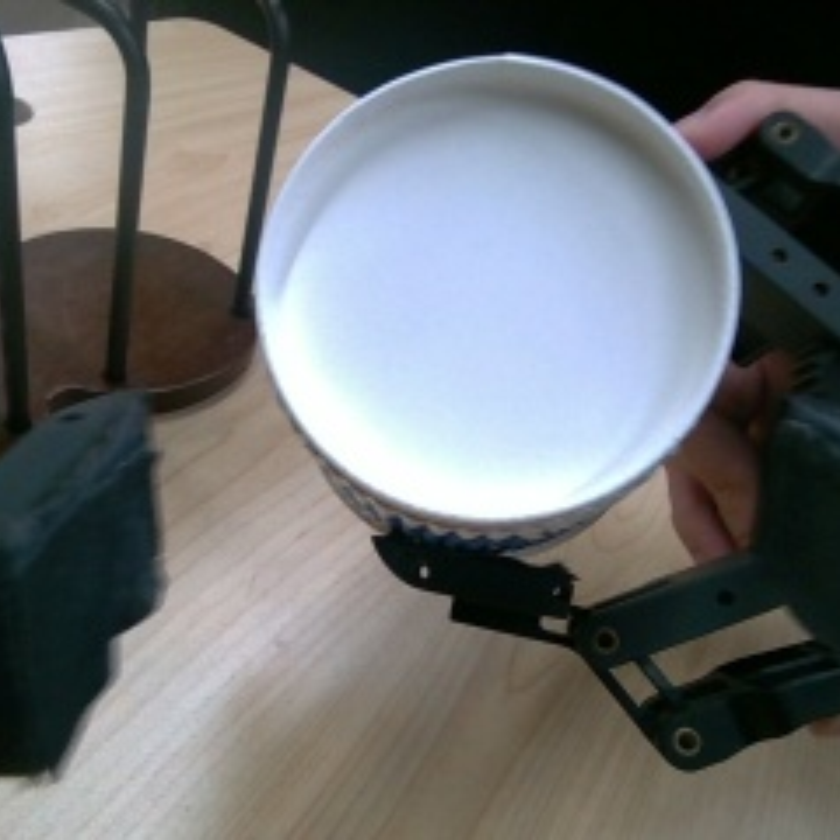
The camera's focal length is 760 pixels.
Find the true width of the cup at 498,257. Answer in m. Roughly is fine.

Somewhere near 0.06 m.

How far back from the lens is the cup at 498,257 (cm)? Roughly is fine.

10 cm.

